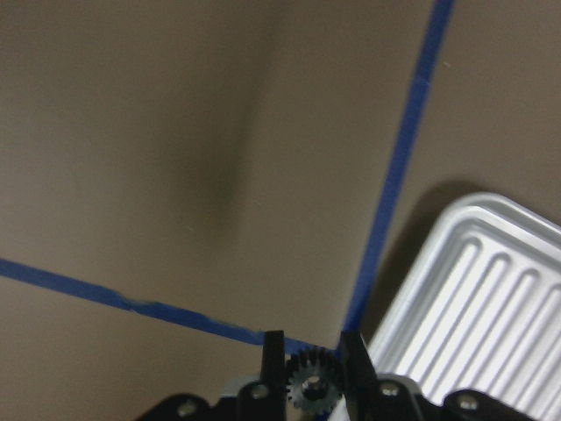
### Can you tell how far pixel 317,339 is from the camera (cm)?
The range from the camera to pixel 317,339 is 24.0 cm.

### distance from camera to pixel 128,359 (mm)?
Pixel 128,359 lies at roughly 240 mm from the camera.

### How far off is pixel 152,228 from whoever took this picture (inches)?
The estimated depth of pixel 152,228 from the camera is 8.9 in.

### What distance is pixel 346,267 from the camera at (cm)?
The z-distance from the camera to pixel 346,267 is 23.3 cm.

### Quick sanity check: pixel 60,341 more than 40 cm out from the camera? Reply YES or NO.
NO.

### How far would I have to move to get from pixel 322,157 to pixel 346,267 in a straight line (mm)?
From pixel 322,157 to pixel 346,267 it is 64 mm.

